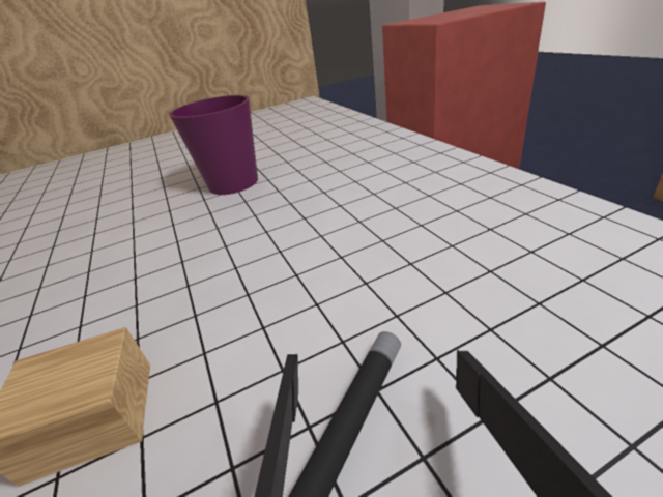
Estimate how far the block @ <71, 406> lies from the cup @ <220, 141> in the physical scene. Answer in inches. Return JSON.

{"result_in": 10}

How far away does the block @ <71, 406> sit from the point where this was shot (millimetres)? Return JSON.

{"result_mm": 151}

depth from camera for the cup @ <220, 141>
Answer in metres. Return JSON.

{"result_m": 0.34}

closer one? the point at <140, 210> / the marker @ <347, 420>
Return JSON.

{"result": "marker @ <347, 420>"}

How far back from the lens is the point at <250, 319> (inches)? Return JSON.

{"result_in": 9}

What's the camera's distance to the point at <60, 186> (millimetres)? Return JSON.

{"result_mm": 475}

